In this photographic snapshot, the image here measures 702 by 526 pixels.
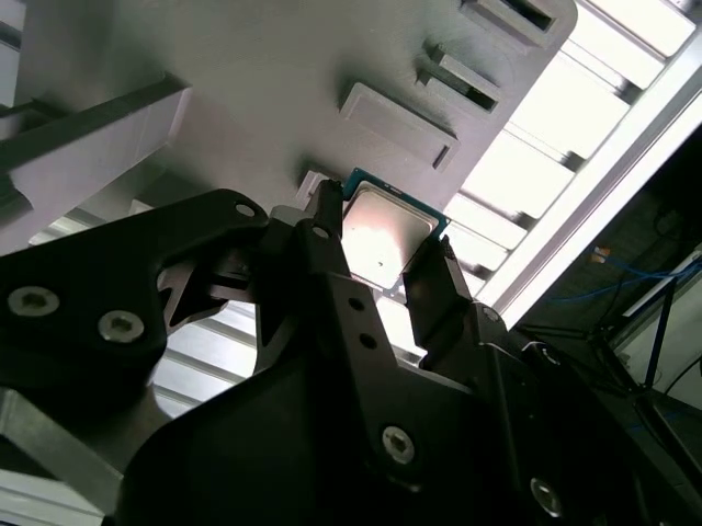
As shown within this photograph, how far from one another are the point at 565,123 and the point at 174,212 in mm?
201

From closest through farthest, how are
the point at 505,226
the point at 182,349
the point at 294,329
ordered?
the point at 294,329
the point at 505,226
the point at 182,349

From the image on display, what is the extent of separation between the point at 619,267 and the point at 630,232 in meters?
0.113

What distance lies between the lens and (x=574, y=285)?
1.285 metres

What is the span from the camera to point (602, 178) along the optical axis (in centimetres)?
23.3

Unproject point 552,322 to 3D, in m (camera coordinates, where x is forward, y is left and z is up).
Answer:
(1.353, -0.634, -0.195)

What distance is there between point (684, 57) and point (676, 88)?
0.014m

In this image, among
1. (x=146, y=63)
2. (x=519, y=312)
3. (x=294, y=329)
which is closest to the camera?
(x=294, y=329)

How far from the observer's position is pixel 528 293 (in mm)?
271

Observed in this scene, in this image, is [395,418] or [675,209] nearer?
[395,418]

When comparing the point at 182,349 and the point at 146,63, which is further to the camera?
the point at 182,349

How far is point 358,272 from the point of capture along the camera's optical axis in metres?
0.153

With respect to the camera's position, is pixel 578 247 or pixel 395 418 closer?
pixel 395 418

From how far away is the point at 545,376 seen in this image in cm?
10.4

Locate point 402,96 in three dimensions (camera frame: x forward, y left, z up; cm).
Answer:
(20.7, -2.5, 7.8)

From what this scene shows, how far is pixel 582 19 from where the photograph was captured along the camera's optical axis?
19.5cm

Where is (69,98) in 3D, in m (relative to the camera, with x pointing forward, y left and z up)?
(0.211, 0.138, 0.080)

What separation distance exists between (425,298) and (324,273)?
0.192 ft

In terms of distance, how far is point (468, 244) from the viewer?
256mm

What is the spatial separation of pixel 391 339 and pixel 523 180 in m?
0.131

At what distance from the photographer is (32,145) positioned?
4.57 inches

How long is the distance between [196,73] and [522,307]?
0.230 metres

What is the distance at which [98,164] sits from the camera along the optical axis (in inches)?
5.91
